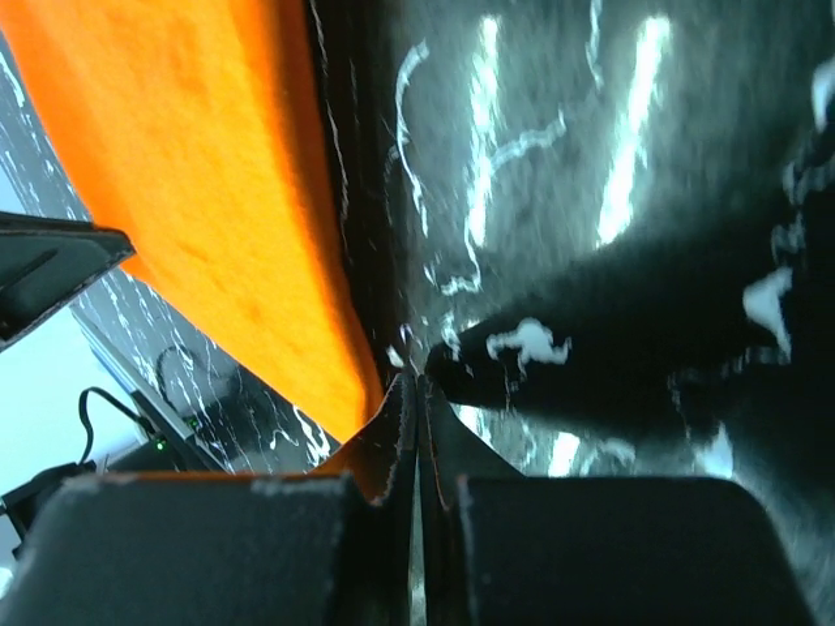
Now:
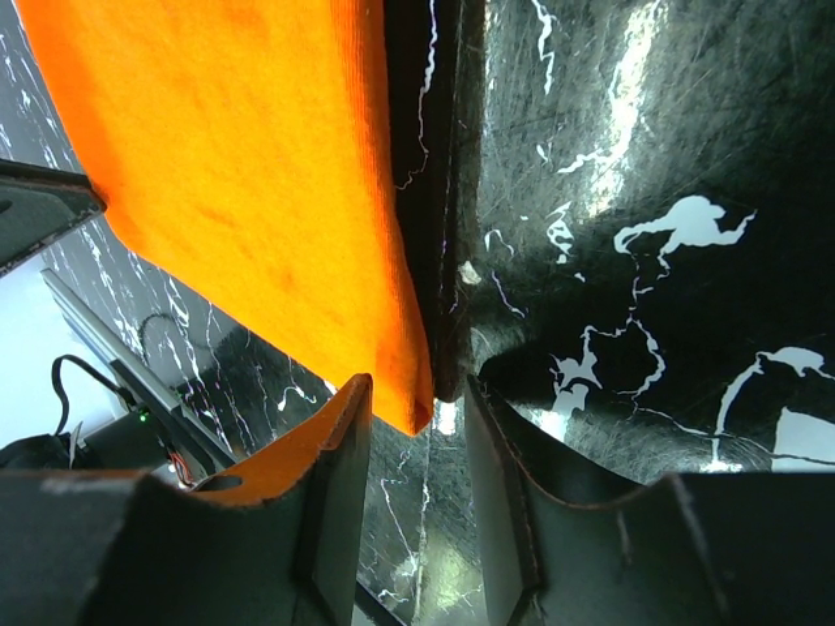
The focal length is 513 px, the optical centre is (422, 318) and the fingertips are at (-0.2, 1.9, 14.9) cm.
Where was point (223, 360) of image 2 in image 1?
[226, 401]
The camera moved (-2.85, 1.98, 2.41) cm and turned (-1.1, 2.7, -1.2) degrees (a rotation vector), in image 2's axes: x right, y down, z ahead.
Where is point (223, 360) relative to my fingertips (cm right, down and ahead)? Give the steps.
In image 1: (226, 401)
Lens distortion: small
Without the rotation = (226, 401) rotated by (1.1, -2.7, 1.2) degrees = (197, 388)
Shift in y = 388 - 360 = 28 px
Pixels from centre = 388 - 318 = 70 px
Depth = (focal length · move down - pixels from centre · move ahead) / shift = (513 · 1.98 - 70 · 2.41) / 28 = (1015.74 - 168.7) / 28 = 847.04 / 28 = 30.3 cm
Right of the camera = (x - centre x) · depth / focal length = (223 - 422) · 30.3 / 513 = -11.8 cm
Down from the camera = (y - centre y) · depth / focal length = (360 - 318) · 30.3 / 513 = 2.5 cm
From the fingertips = (right, down, depth) - fingertips = (-11.8, 2.5, 30.3) - (-0.2, 1.9, 14.9) = (-11.6, 0.6, 15.4) cm
Is that point where the fingertips would close? no
